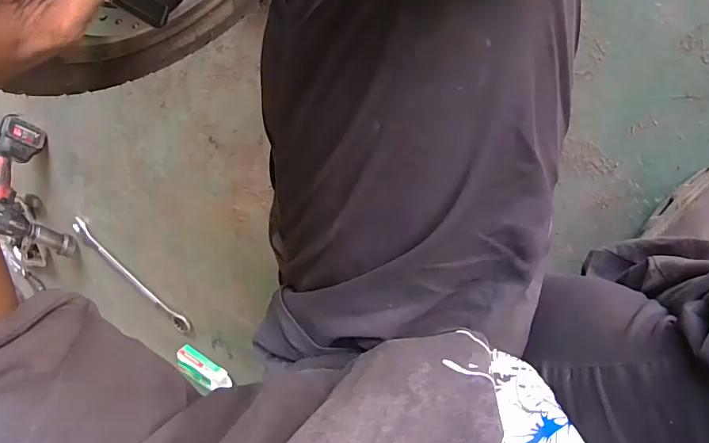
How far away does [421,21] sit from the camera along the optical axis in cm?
19.6

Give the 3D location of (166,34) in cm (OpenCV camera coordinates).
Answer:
(-20.3, -19.4, 47.0)

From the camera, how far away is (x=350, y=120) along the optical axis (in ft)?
0.770

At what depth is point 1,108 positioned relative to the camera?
41.87 inches

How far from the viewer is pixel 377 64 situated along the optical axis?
0.701 feet

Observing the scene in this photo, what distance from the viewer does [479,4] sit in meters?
0.189

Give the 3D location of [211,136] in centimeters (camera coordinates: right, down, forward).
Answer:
(-21.6, -12.4, 70.9)

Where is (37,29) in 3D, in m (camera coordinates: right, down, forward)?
(-0.118, -0.066, 0.143)

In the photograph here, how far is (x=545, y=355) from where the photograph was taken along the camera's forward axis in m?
0.287

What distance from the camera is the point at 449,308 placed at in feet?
1.007

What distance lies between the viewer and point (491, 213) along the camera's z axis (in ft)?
0.829

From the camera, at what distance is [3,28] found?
13.0 cm
